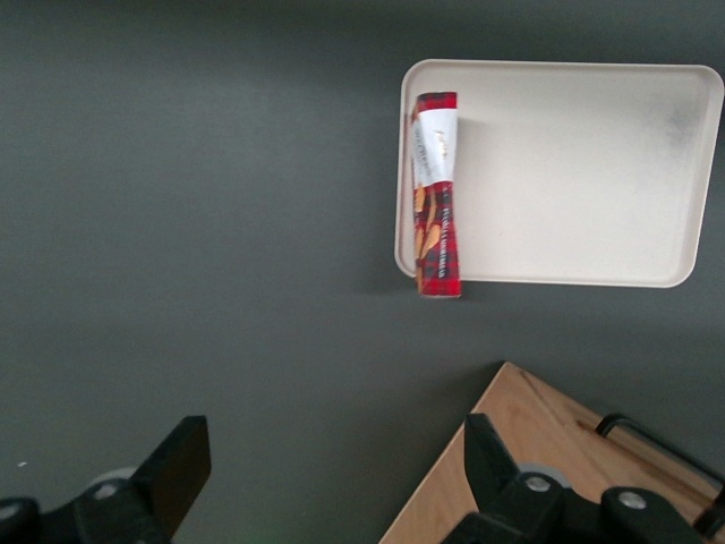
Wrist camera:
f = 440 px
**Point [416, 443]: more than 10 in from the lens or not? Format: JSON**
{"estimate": true}

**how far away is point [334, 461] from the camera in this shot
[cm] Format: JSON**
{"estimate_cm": 63.3}

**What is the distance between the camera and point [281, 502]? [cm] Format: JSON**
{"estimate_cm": 65.1}

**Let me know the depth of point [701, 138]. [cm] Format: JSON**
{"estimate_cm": 53.0}

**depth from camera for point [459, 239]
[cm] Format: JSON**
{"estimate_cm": 56.4}

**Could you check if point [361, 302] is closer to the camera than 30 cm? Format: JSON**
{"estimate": false}

